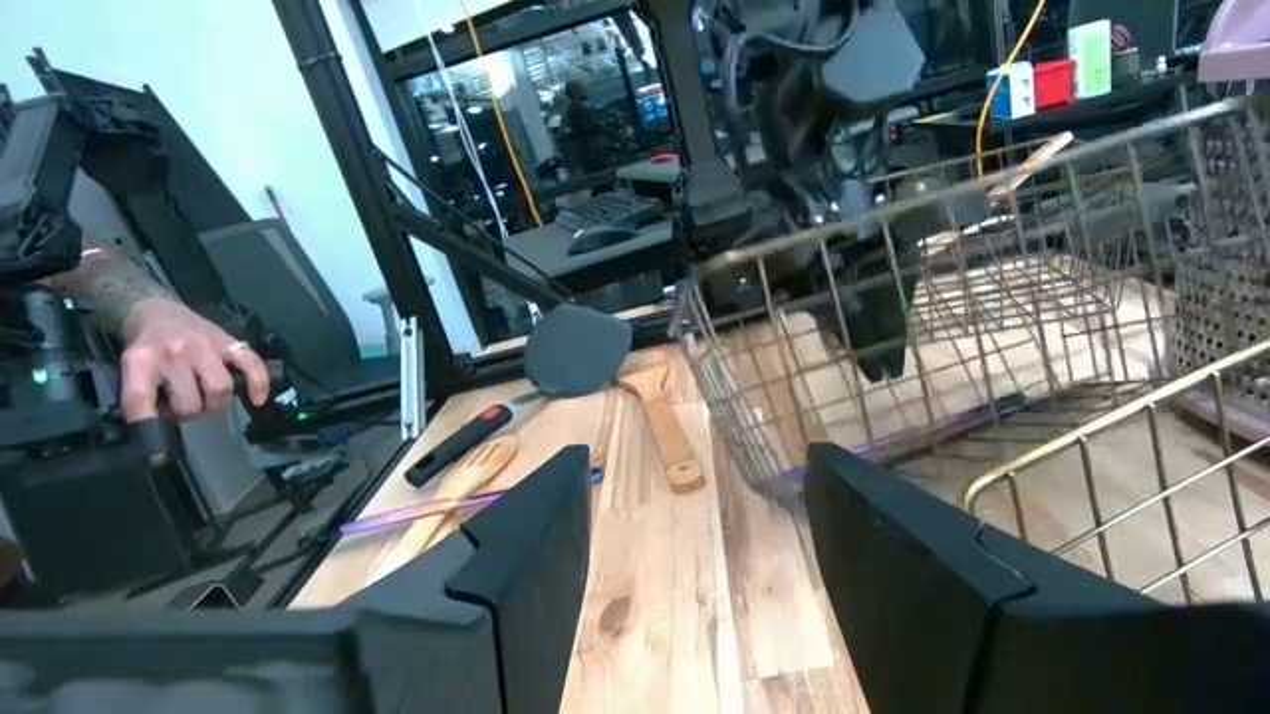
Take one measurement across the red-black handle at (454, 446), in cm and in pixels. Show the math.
Physical span ≈ 11.3 cm
Edges: (407, 481), (507, 408)
Apparent span = sqrt((507 - 407)^2 + (481 - 408)^2) = 124 px
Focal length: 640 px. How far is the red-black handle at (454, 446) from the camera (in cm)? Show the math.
Distance from the camera = focal length * physical span / apparent span = 640 * 11.3 / 124 = 58.3 cm
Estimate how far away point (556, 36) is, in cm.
349.4
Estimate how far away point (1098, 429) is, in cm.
20.5
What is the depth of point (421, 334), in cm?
77.3
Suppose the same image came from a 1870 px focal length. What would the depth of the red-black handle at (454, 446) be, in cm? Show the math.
Distance from the camera = focal length * physical span / apparent span = 1870 * 11.3 / 124 = 170.4 cm
